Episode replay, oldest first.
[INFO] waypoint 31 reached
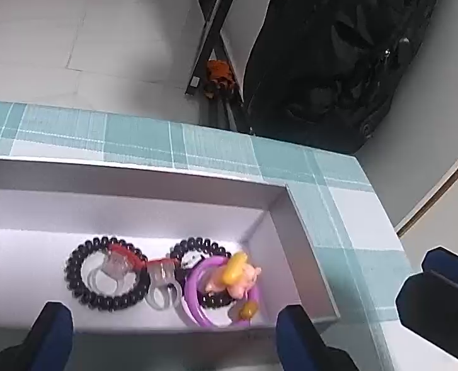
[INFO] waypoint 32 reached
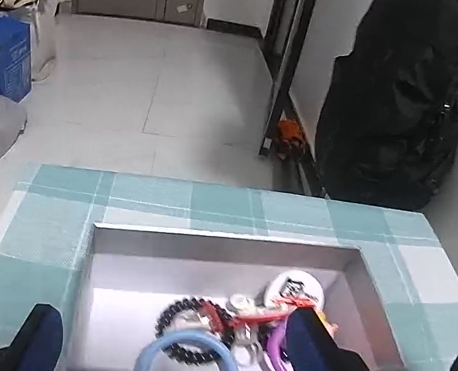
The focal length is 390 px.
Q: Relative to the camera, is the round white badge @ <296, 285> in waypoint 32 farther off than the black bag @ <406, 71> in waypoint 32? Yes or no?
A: No.
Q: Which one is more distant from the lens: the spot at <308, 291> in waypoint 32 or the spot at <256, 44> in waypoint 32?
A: It's the spot at <256, 44> in waypoint 32.
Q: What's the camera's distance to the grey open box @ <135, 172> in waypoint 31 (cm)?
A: Depth: 21.0 centimetres.
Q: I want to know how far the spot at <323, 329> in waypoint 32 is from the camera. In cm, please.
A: Estimated at 10.0 centimetres.
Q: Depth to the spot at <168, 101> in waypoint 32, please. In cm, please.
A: I'd say 143.1 centimetres.
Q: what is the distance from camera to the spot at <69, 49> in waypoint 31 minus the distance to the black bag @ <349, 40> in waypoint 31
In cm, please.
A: It's 68.8 centimetres farther away.
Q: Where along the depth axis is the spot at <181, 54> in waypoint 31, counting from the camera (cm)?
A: Its depth is about 139.7 centimetres.
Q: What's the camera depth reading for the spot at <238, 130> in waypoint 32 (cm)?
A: About 136.5 centimetres.
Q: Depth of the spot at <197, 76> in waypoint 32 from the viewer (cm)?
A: I'd say 168.3 centimetres.
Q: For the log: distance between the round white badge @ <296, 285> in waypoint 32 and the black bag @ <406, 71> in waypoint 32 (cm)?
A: Close to 36.7 centimetres.
